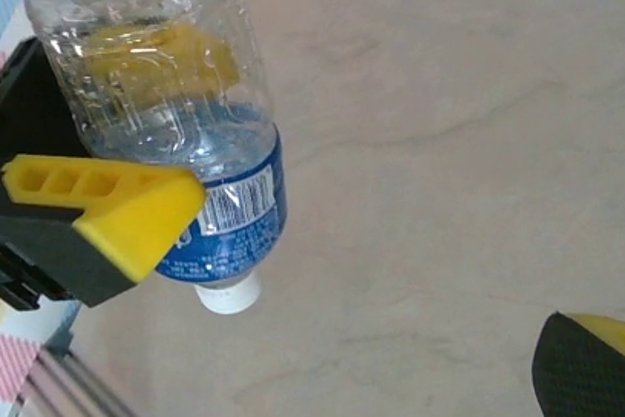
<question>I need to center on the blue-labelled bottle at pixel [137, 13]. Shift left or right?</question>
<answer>That's left.</answer>
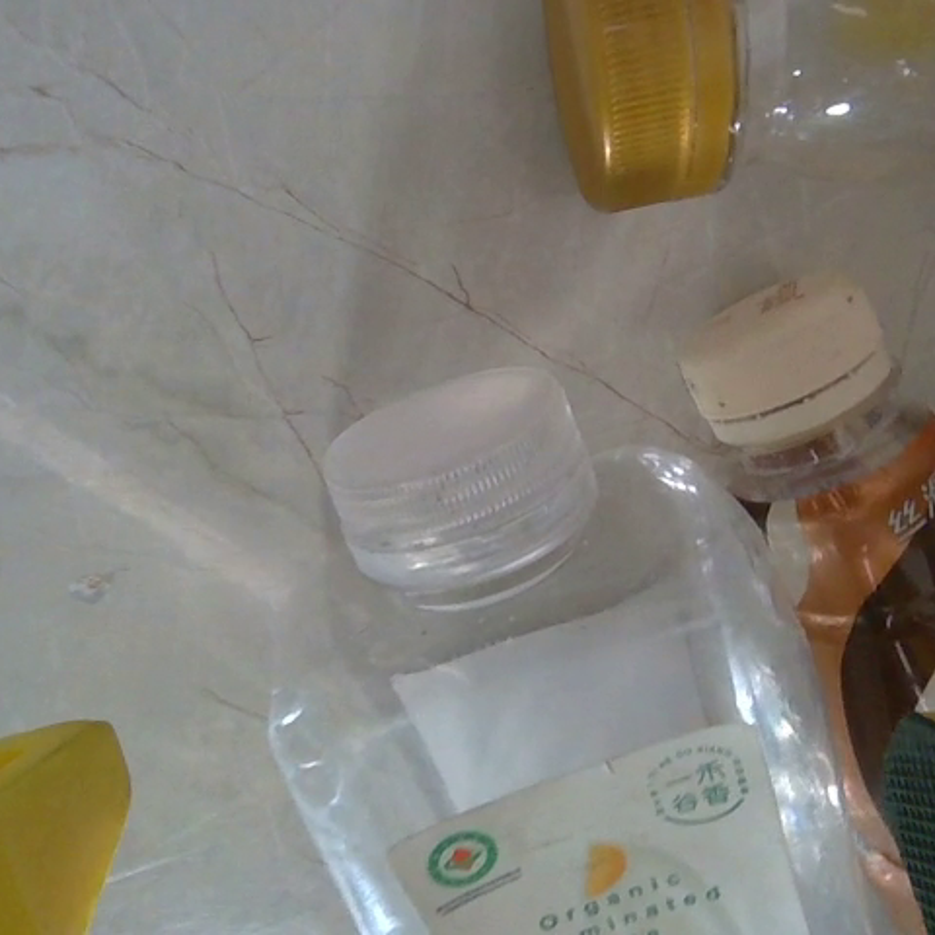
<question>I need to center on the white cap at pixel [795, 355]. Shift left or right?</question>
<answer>That's right.</answer>
